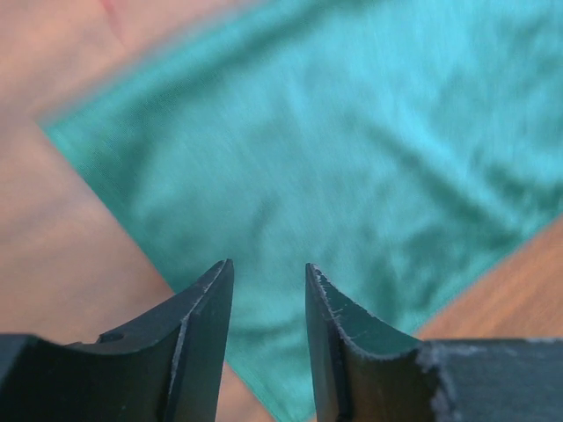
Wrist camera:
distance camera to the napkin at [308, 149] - 8.4 inches
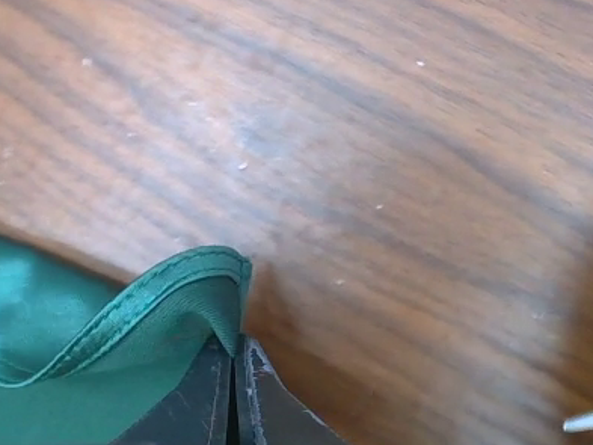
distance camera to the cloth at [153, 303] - 5.9 inches
